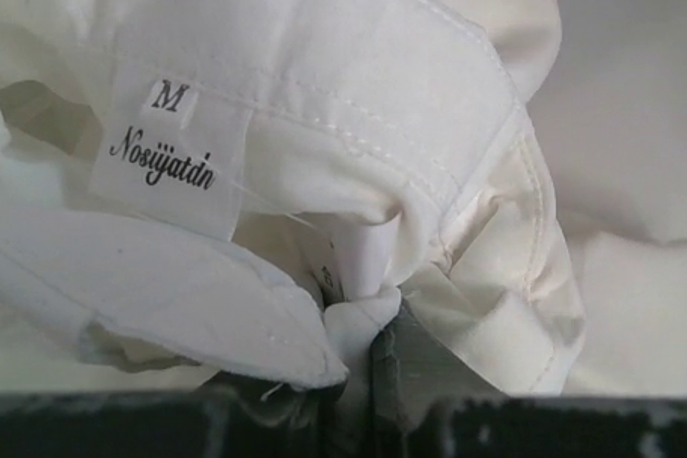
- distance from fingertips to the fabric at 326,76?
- roughly 2.4 in
